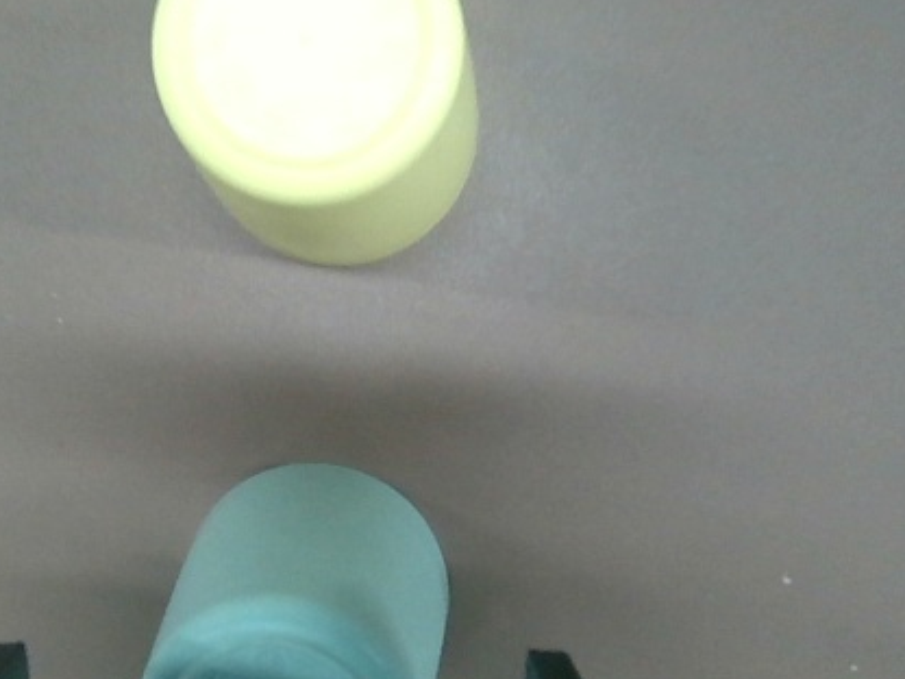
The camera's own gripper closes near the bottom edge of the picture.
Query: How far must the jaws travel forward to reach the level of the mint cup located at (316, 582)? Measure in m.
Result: 0.008 m.
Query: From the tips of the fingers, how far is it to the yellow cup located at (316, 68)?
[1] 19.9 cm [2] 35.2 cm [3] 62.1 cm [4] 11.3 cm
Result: [4]
